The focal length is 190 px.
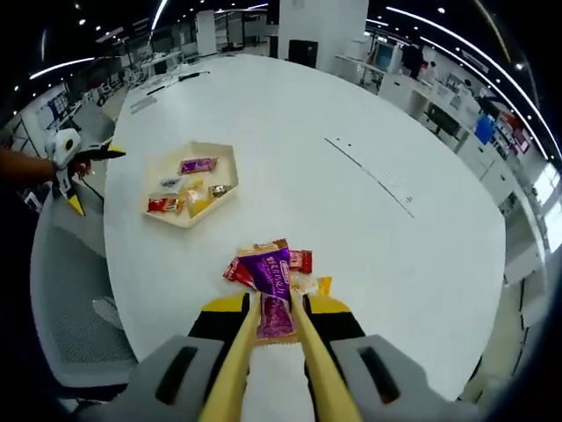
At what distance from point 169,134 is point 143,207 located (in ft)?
0.938

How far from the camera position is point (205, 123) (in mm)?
470

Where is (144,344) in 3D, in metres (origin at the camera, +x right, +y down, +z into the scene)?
(-0.206, 0.202, 0.173)

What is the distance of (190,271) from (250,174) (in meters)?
0.212

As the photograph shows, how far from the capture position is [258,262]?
0.439ft

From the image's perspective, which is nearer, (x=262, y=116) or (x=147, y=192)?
(x=147, y=192)

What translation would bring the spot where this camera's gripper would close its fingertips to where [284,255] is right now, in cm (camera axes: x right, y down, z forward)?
(-0.7, -2.3, 1.0)

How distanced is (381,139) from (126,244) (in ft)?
2.289

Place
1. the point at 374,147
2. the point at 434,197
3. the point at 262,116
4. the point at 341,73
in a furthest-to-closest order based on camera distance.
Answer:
the point at 341,73 > the point at 262,116 > the point at 374,147 > the point at 434,197

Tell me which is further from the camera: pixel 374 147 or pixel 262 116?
pixel 262 116

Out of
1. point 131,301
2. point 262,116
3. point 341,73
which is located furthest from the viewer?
point 341,73

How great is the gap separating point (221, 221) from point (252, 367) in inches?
9.17

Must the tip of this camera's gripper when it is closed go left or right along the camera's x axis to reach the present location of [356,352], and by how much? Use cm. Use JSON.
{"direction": "right", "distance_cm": 1.8}

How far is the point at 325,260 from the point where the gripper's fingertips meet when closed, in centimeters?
15.4

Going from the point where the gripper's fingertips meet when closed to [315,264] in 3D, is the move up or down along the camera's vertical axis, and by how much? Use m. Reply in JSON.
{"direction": "down", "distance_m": 0.021}

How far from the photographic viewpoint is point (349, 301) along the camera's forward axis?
23.4 cm

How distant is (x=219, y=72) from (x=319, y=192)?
41.34 inches

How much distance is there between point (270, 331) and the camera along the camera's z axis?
0.104m

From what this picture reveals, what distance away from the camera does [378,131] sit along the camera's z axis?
0.492 m

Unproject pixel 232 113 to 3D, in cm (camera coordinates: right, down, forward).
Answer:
(-14.1, -30.6, 50.1)

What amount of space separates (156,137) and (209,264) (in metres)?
0.448

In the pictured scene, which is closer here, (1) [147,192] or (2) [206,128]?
(1) [147,192]

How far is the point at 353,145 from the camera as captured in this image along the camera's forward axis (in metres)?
0.431

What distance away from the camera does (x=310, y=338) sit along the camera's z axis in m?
0.061

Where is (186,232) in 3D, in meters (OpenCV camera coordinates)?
(-0.154, 0.033, 0.283)

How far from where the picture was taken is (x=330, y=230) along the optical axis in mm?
296

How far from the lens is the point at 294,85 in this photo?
2.204 ft
